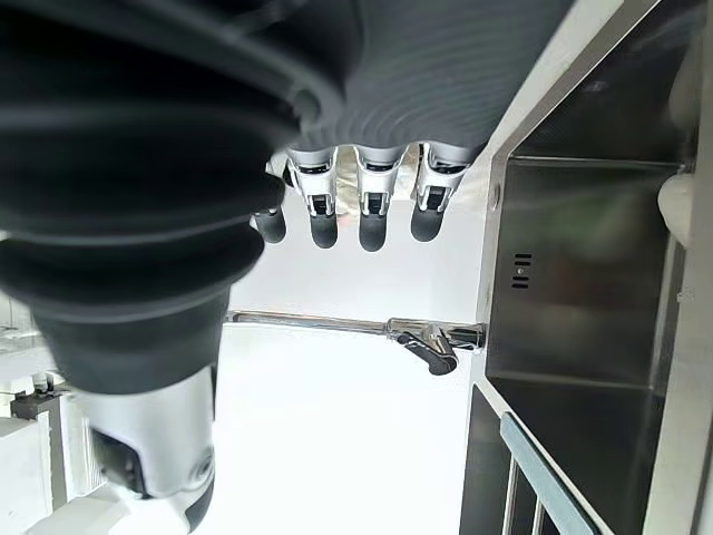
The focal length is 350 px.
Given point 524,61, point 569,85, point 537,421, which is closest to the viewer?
point 524,61

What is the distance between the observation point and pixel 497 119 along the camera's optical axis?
0.300 ft

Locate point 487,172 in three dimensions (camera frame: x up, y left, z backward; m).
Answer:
(0.168, -0.217, -0.521)

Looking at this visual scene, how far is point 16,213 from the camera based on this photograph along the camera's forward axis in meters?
0.044

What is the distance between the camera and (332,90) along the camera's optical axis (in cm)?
6.7

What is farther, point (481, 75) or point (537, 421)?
point (537, 421)

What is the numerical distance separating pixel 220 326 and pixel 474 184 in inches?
23.93

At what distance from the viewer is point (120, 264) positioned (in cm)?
4.9

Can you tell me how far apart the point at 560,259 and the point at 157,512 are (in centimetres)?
47.0

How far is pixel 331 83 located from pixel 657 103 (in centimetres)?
32.3

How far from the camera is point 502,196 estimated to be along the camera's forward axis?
0.427 meters

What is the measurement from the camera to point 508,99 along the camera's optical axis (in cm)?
8.3

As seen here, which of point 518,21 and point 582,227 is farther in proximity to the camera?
point 582,227

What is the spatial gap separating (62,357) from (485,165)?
1.888 ft

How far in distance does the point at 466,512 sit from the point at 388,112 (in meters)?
0.617

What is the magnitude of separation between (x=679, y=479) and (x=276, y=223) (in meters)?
0.219

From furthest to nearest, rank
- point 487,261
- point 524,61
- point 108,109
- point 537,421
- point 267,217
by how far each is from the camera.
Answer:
point 487,261
point 537,421
point 267,217
point 524,61
point 108,109

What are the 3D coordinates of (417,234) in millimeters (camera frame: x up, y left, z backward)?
(27, -41, -187)

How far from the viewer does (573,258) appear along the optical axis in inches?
16.50

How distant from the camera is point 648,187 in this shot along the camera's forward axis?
393 millimetres

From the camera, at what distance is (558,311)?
1.407 feet

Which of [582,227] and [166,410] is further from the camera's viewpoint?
[582,227]

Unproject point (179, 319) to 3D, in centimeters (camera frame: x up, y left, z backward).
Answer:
(-0.5, 2.5, -5.5)
